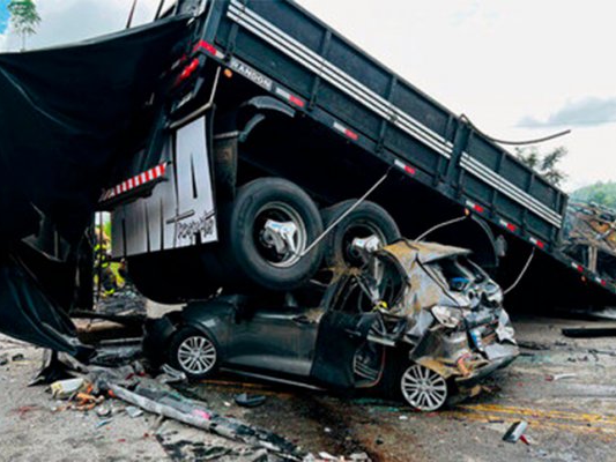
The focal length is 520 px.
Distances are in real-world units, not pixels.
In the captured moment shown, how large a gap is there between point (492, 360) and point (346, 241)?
2.35 m

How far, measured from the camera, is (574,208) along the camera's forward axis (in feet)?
44.6

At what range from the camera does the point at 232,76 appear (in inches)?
195

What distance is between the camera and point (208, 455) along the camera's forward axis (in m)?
3.41

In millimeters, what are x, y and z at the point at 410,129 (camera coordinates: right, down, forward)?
(1210, -1190, 6159)

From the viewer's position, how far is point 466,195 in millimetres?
6765

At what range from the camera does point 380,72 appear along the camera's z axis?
5868 millimetres

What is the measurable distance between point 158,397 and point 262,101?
289cm

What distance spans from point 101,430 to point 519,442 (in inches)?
120

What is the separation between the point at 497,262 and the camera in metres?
7.38

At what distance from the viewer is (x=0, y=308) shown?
4.81m

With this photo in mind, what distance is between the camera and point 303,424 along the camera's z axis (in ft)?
13.7

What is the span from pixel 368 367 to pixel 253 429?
4.50 ft

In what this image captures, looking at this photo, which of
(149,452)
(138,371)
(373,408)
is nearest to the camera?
(149,452)

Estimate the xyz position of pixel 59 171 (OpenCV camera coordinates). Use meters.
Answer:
(-2.41, -0.58, 5.05)

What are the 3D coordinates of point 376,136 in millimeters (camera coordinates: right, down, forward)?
(767, -1060, 5891)

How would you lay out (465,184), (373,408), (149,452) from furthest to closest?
1. (465,184)
2. (373,408)
3. (149,452)

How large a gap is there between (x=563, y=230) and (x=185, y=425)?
658 cm

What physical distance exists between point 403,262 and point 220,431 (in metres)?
2.30

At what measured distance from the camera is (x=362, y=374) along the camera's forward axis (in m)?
4.73

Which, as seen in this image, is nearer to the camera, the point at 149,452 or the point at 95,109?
the point at 149,452

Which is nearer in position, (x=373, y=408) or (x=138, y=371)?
(x=373, y=408)
